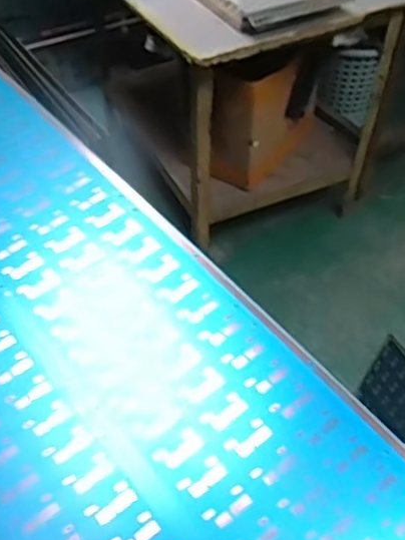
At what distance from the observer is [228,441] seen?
1.000 feet

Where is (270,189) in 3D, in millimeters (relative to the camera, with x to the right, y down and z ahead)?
(141, -166, 1260)

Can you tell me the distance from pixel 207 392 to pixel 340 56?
1248mm

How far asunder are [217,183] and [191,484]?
0.933 metres

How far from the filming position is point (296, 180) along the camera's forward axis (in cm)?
129.6

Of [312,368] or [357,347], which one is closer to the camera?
[312,368]

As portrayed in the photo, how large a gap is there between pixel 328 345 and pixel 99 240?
0.835 meters

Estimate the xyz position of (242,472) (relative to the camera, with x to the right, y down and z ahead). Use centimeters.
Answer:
(2.0, 10.2, 29.6)

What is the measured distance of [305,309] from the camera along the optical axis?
1.202 m

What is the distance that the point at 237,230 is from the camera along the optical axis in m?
1.277

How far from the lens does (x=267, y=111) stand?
1.143 meters

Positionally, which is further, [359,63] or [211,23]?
[359,63]

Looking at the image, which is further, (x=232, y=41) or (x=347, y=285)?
(x=347, y=285)

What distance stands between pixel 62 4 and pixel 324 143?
860mm

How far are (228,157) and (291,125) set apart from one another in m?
0.160

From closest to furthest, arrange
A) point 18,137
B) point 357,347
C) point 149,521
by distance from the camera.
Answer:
point 149,521
point 18,137
point 357,347

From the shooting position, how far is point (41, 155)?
42.5cm

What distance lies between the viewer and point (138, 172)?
1.446m

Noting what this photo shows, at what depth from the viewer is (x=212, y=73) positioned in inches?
38.40

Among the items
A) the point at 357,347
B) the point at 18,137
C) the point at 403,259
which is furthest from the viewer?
the point at 403,259

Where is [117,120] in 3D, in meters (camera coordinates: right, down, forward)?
(-0.214, -0.375, 1.537)

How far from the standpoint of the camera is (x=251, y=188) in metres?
1.227

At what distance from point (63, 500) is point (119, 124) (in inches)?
52.27
